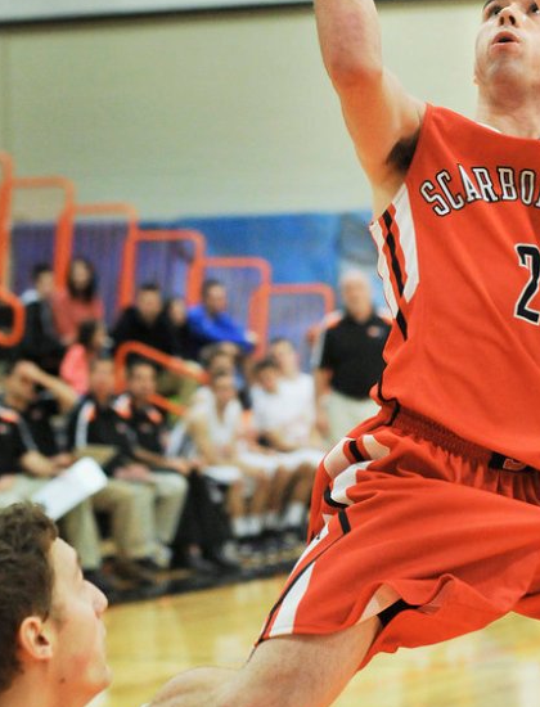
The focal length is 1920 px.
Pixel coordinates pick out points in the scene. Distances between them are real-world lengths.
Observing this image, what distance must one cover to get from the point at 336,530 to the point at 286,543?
9151 millimetres

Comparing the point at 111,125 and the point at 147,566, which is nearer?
the point at 147,566

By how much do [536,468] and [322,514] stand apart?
1.29 feet

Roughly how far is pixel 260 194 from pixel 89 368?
6857 millimetres

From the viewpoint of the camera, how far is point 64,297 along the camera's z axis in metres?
15.4

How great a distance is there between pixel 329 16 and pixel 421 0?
1562 cm

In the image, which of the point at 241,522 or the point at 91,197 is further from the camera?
the point at 91,197

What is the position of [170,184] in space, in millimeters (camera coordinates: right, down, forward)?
(-1004, -1705, 19398)

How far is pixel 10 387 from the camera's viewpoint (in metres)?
11.5

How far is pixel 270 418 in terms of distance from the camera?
41.3 ft

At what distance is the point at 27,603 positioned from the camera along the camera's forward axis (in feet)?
7.27

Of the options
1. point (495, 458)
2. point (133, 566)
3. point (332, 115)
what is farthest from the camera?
point (332, 115)

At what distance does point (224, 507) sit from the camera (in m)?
11.7

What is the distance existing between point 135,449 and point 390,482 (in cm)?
805

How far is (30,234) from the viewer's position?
62.9ft

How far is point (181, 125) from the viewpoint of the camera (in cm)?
1939

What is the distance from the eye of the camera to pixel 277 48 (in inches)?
749

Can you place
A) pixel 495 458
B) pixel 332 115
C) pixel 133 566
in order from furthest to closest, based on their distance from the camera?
pixel 332 115
pixel 133 566
pixel 495 458

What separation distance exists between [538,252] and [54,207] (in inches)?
637

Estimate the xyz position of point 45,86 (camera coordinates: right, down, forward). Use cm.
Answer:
(-230, -274, 1979)

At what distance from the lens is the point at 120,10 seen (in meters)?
19.3

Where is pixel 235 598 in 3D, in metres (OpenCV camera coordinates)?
(-0.18, 1.32, 10.35)

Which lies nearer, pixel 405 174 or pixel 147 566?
pixel 405 174
